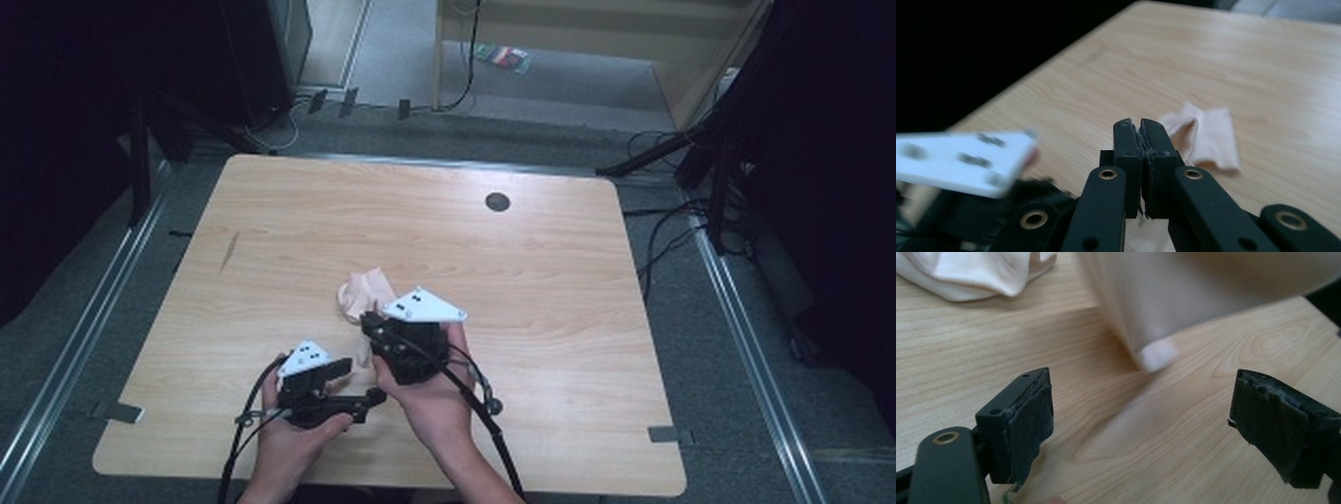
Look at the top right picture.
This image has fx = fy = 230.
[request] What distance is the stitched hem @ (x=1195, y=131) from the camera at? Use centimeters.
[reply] 25.0 cm.
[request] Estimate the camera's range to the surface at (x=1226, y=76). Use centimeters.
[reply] 32.6 cm, roughly.
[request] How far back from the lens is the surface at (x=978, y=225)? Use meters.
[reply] Estimated at 0.126 m.
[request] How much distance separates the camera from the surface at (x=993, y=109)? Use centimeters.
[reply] It's 37.8 cm away.
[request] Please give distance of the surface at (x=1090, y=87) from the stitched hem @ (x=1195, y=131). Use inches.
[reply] roughly 7.4 in
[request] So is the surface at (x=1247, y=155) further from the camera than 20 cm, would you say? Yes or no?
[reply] yes
